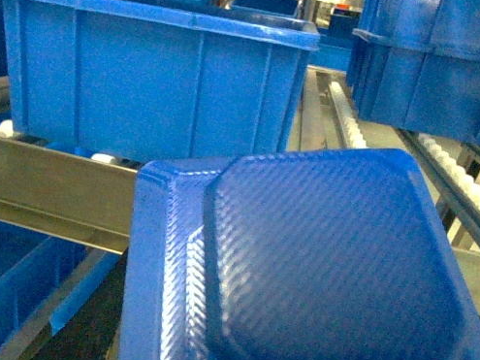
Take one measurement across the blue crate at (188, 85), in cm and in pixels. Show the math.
Actual size: about 32.2 cm
Opposite edges: (8, 54), (297, 104)
Size in pixels = sqrt((297 - 8)^2 + (104 - 54)^2) = 293 px
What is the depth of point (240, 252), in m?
0.072
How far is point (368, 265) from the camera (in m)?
0.070
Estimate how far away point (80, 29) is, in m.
0.403
